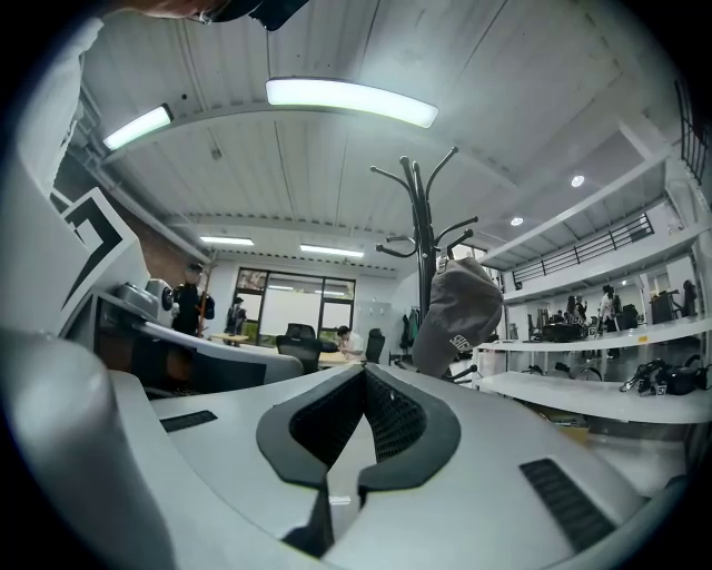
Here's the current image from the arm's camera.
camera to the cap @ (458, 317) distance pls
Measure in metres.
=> ~0.29m
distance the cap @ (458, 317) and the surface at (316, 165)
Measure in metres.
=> ~2.03m
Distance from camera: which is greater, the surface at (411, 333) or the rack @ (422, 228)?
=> the surface at (411, 333)
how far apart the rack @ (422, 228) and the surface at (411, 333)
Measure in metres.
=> ~4.11m
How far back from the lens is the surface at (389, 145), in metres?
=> ~1.34m
